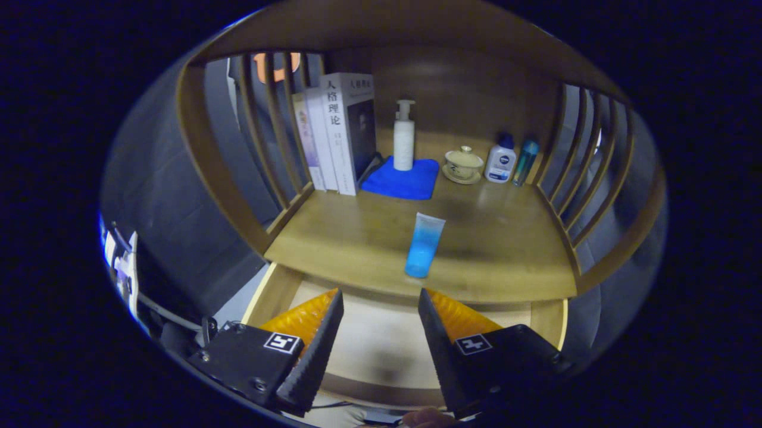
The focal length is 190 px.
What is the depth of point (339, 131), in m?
0.27
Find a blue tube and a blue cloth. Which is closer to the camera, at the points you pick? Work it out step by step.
Blue tube: pixel (417, 269), depth ≈ 22.2 cm
Blue cloth: pixel (406, 185), depth ≈ 35.9 cm
Compare the depths: 22.2 < 35.9
Closer: blue tube
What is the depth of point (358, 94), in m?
0.26
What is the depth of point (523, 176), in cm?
37.0
